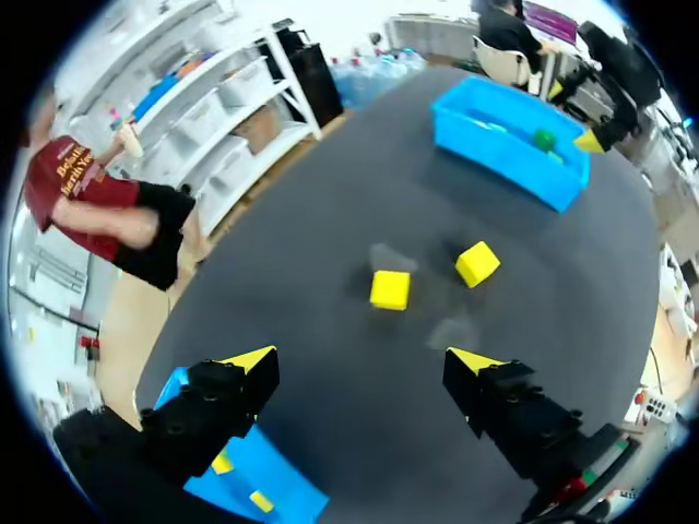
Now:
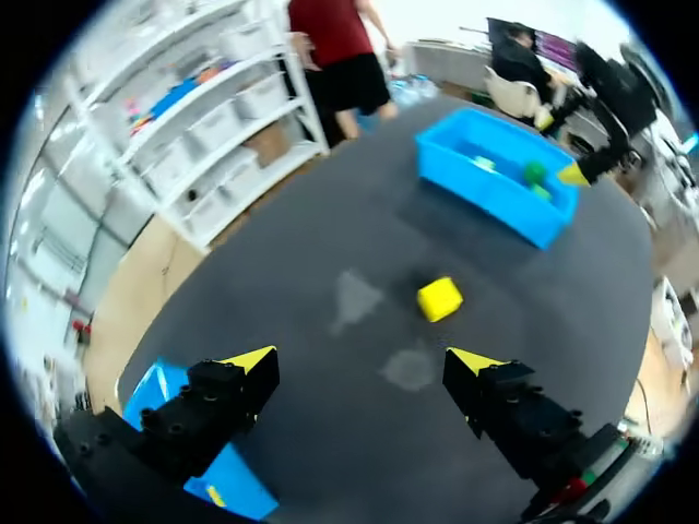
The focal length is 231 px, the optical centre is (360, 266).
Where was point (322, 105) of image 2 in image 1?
[308, 85]
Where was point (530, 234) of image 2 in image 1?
[549, 198]
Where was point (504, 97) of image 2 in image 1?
[495, 66]
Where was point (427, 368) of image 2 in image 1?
[472, 336]
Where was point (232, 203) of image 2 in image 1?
[227, 193]
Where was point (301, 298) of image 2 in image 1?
[331, 278]
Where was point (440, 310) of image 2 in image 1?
[480, 274]
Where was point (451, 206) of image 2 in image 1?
[471, 173]
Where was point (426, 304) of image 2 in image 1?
[465, 269]
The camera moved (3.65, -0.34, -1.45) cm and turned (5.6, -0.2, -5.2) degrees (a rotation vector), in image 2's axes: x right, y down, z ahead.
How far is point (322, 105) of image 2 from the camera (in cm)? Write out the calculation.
Same point in image 1: (308, 85)
Lens distortion: too large to triangulate
Depth by eye ≈ 133.0 cm
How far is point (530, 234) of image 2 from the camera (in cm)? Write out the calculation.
Same point in image 1: (549, 198)
Lens distortion: too large to triangulate
Depth by eye ≈ 23.6 cm
